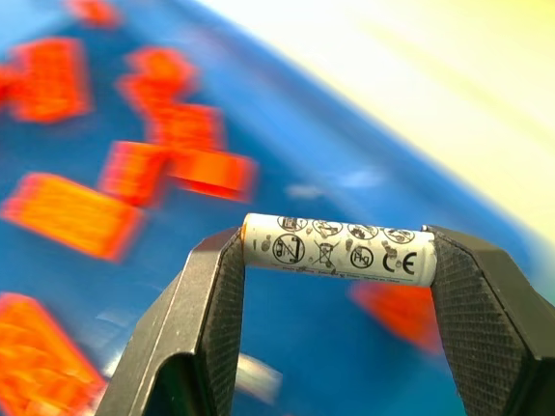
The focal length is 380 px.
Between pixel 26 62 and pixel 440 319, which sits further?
pixel 26 62

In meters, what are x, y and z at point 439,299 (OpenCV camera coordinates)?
(0.039, 0.022, 0.091)

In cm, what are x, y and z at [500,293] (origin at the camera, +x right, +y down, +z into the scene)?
(3.9, 1.5, 6.6)

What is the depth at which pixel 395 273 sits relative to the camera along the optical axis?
9.4 centimetres

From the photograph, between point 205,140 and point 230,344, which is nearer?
point 230,344

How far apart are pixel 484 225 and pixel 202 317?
0.16 metres

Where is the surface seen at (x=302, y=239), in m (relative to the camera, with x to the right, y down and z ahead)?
(0.006, 0.008, 0.094)

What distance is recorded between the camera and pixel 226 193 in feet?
0.63

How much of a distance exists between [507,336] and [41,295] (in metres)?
0.18

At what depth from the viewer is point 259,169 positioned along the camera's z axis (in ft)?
0.65

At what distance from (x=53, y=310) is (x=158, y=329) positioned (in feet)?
0.44

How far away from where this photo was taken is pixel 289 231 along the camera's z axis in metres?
0.10

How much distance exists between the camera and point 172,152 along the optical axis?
0.665 ft

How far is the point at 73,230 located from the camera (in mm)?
186

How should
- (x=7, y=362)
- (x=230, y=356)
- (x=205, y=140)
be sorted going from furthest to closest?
1. (x=205, y=140)
2. (x=7, y=362)
3. (x=230, y=356)

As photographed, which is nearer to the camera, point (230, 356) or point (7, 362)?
point (230, 356)

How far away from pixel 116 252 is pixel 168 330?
5.18 inches

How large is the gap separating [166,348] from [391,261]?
0.186ft

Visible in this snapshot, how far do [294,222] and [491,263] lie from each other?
0.146 ft

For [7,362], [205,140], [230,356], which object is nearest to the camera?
[230,356]

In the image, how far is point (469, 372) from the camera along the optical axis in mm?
74

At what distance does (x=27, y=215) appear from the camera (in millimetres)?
190

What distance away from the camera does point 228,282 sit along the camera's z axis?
3.04 inches
